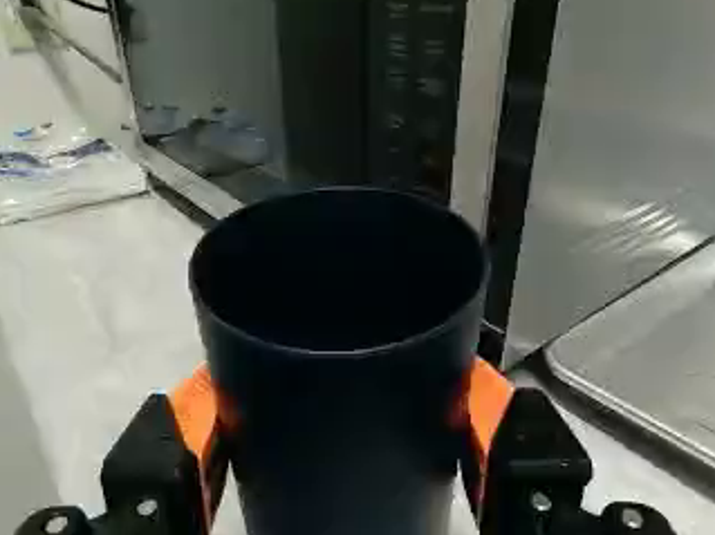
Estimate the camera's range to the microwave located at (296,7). 30.2 centimeters.
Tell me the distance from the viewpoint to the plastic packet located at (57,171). 59.1 centimeters.
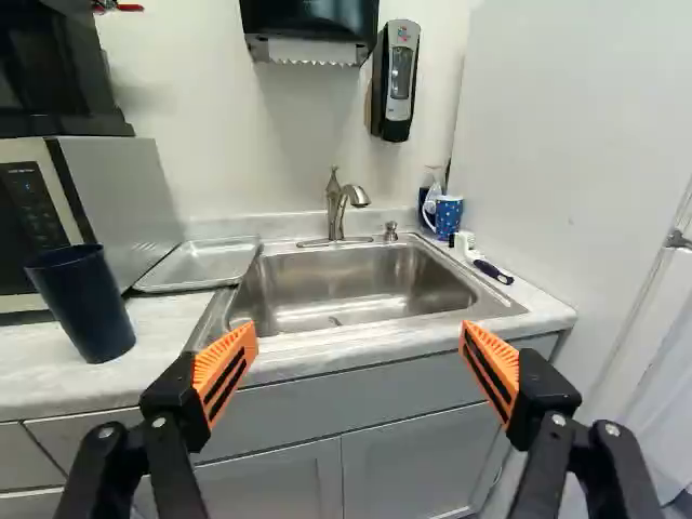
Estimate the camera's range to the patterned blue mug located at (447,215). 83.3 centimeters.
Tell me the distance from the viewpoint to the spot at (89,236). 44.3 centimeters.
